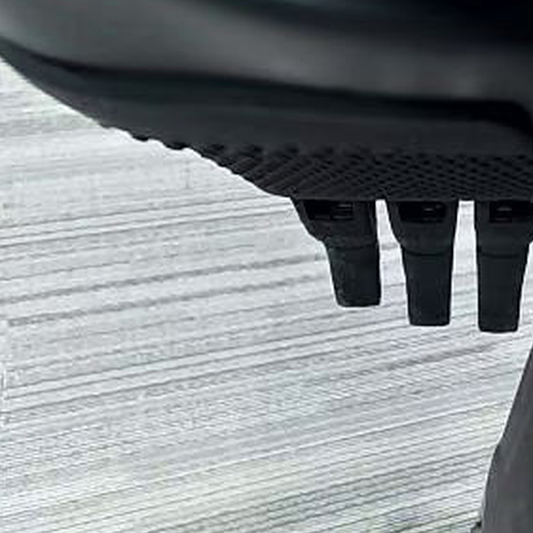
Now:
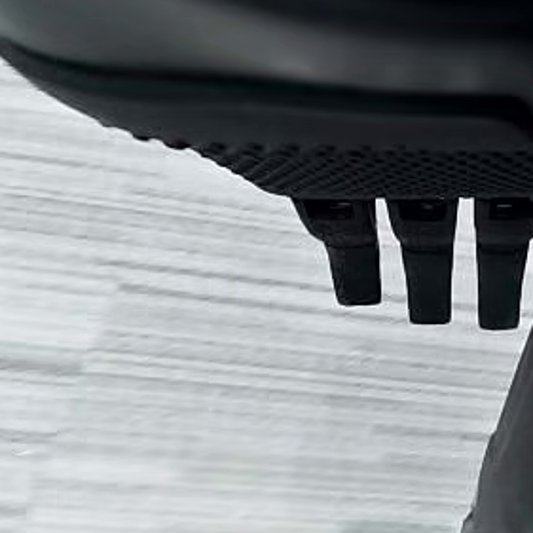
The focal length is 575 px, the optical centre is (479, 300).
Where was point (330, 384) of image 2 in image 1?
[252, 354]
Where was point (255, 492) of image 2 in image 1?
[209, 468]
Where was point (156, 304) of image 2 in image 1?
[53, 330]
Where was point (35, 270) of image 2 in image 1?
out of view
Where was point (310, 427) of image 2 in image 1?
[244, 398]
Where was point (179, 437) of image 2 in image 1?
[119, 443]
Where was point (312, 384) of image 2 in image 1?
[233, 359]
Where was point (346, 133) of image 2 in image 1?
on the gripper
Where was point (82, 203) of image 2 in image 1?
out of view
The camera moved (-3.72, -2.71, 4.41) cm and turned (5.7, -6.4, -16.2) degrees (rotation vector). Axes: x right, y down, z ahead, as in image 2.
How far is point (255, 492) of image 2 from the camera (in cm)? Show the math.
In image 1: (209, 468)
Lens distortion: small
Without the rotation = (209, 468) rotated by (-5.7, 6.4, 16.2) degrees = (234, 449)
Parallax in y = 449 - 492 = -43 px
Pixels from centre = 449 - 300 = 149 px
Depth = (focal length * move down - pixels from centre * move ahead) / parallax = (575 * (-2.71) - 149 * 4.41) / (-43) = (-1558.25 - 657.09) / (-43) = -2215.34 / (-43) = 51.5 cm
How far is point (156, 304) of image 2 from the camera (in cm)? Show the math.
In image 1: (53, 330)
Lens distortion: small
Without the rotation = (53, 330) rotated by (-5.7, 6.4, 16.2) degrees = (145, 279)
Parallax in y = 279 - 304 = -25 px
Pixels from centre = 279 - 300 = -21 px
Depth = (focal length * move down - pixels from centre * move ahead) / parallax = (575 * (-2.71) - (-21) * 4.41) / (-25) = (-1558.25 - (-92.61)) / (-25) = -1465.64 / (-25) = 58.6 cm
